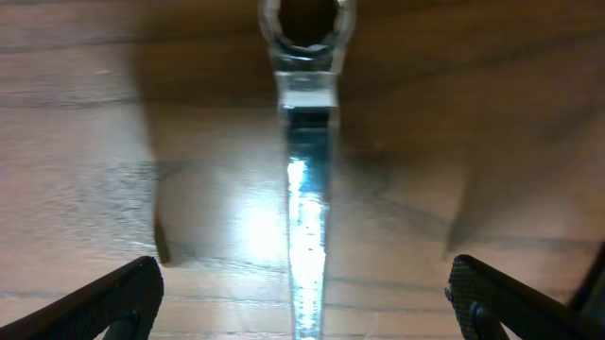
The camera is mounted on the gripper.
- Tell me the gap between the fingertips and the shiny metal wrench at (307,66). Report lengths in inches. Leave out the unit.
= 2.5
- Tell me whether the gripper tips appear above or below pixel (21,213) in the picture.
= below
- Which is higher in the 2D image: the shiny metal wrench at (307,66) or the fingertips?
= the shiny metal wrench at (307,66)
